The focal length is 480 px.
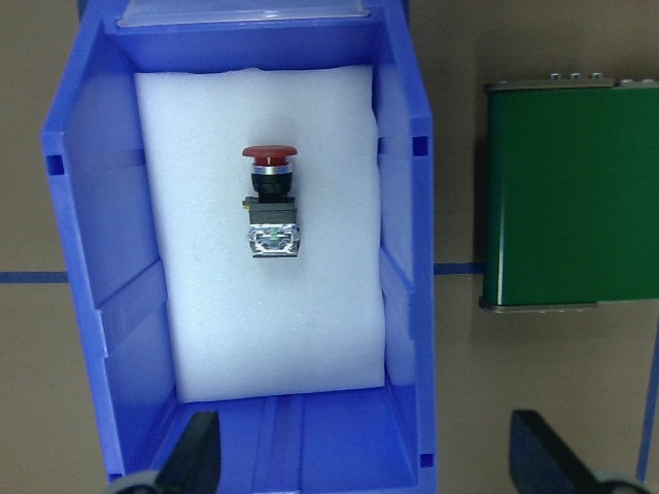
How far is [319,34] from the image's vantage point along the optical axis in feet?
1.016

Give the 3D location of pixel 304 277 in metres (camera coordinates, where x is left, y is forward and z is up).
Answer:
(0.022, 0.375, -0.022)

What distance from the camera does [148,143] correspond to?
0.348 meters

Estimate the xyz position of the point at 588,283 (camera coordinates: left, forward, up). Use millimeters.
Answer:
(-186, 347, -25)

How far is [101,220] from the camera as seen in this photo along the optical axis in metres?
0.281

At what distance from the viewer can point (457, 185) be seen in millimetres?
395

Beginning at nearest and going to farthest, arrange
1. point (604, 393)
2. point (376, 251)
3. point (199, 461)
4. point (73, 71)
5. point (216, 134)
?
point (199, 461)
point (73, 71)
point (216, 134)
point (376, 251)
point (604, 393)

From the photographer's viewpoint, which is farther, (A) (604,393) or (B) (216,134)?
(A) (604,393)

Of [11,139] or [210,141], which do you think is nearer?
[210,141]

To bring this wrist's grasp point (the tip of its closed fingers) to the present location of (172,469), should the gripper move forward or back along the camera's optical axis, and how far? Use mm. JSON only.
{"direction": "back", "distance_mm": 48}

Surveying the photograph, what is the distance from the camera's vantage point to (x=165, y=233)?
0.364 m

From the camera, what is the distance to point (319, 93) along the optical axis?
13.61 inches

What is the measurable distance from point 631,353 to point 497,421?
138mm

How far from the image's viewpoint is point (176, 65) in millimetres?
335

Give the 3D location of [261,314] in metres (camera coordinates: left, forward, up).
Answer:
(0.057, 0.381, -0.052)

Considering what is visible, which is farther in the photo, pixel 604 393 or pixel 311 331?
pixel 604 393

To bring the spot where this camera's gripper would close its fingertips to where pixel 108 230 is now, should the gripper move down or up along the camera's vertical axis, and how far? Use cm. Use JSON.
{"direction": "up", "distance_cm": 6.9}

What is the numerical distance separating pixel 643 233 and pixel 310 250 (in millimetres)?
242

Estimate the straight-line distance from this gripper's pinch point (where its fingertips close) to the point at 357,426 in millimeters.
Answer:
209

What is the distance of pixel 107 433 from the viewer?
0.283m

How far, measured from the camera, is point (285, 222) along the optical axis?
0.336 m

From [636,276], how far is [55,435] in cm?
50.3

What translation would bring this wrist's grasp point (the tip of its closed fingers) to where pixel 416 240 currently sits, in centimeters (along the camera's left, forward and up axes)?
(-3.4, 10.2, 6.2)

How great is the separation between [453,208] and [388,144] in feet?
0.367

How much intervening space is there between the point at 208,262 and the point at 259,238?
0.188 ft

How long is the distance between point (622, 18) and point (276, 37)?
0.274 m

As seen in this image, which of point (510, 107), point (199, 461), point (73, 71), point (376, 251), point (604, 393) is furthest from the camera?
point (604, 393)
